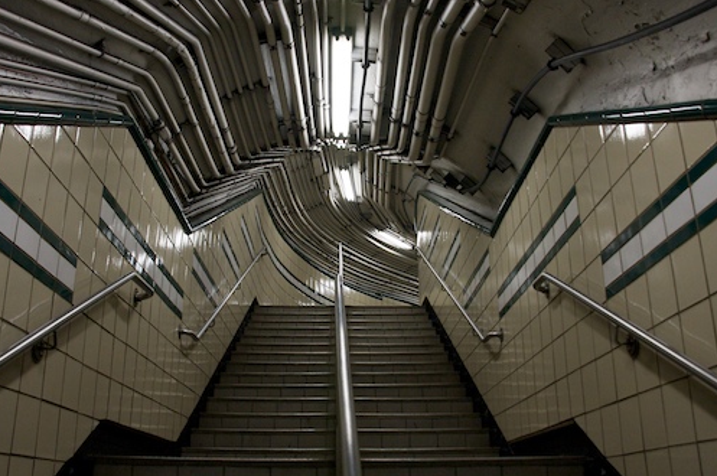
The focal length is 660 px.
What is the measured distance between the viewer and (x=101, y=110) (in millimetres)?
3704

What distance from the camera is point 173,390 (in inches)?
182

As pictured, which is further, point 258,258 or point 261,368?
point 258,258

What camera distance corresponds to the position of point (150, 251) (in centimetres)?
427

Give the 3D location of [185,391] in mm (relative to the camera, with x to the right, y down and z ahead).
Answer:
(-1299, 1153, 4917)

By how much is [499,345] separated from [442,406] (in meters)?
0.73

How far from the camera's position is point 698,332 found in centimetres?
232

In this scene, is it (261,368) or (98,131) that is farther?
(261,368)

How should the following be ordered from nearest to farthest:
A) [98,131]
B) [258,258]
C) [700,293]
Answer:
[700,293] < [98,131] < [258,258]

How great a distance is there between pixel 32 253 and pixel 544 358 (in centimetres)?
287

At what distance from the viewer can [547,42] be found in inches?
153

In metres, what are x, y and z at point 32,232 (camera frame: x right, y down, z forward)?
(-1.34, -0.02, 2.69)

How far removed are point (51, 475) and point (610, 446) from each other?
8.24 feet

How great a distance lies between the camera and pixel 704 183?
7.66 ft

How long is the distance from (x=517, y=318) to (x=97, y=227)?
2814 mm

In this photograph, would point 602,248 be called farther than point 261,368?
No

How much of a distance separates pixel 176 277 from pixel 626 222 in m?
3.20

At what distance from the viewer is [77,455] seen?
10.2 feet

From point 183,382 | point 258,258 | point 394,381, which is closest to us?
point 183,382

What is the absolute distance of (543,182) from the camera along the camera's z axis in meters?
4.19

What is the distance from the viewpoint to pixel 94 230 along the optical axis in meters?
3.32

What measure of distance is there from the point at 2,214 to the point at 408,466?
2.34m

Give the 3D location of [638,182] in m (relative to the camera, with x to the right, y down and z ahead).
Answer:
(1.20, -0.24, 2.85)
